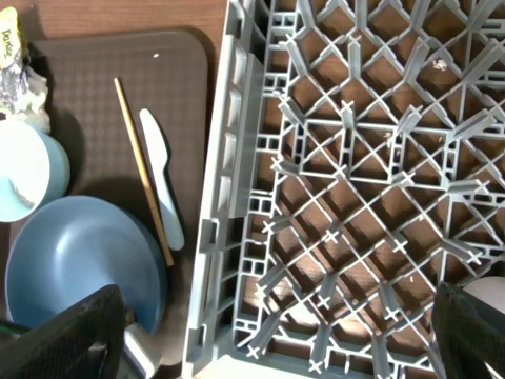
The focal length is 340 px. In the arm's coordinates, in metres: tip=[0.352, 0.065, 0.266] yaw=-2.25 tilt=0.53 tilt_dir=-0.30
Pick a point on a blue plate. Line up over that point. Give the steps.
Blue plate: at (85, 247)
Where the gripper would land: (337, 237)
Error right in the image ≈ -0.309 m
Error up in the image ≈ -0.020 m
Image right, in the arm's axes = (cos(yaw), sin(yaw)) = (cos(-2.25), sin(-2.25)) = (-0.628, -0.778)
Image up, in the arm's axes = (-sin(yaw), cos(yaw)) = (0.778, -0.628)
Move = error right × image right + error up × image up = -0.309 × (-0.628, -0.778) + (-0.020) × (0.778, -0.628) = (0.178, 0.253) m
Target = tip + move = (0.352, 0.065) + (0.178, 0.253) = (0.530, 0.318) m
Distance to move = √(0.178² + 0.253²) = 0.309 m
Already lined up (within 0.02 m)? 0.309 ≥ 0.02, so no
